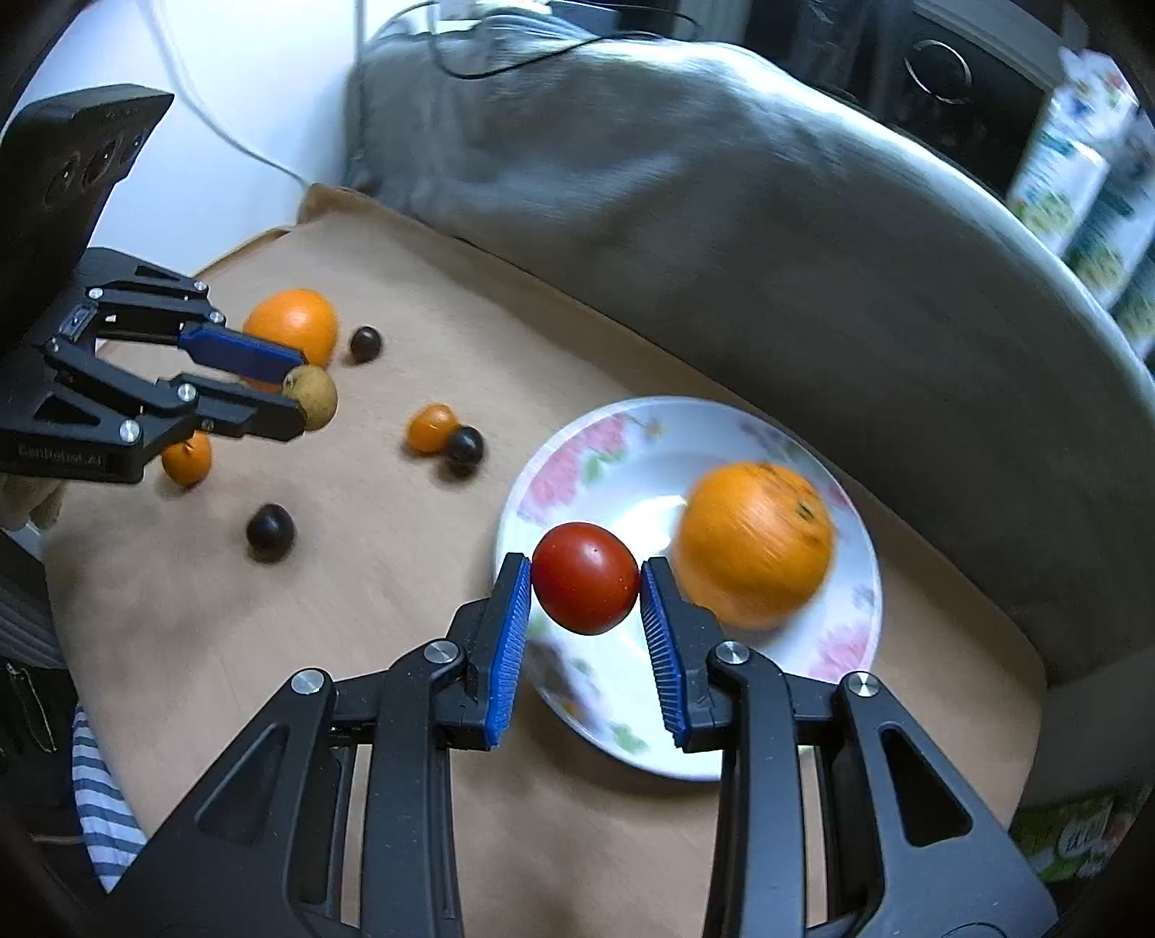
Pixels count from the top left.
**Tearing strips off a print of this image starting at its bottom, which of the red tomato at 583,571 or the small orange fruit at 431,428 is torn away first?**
the red tomato

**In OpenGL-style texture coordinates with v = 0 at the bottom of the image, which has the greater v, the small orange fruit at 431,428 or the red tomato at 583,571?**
the small orange fruit

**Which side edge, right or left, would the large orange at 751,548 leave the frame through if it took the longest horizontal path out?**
left

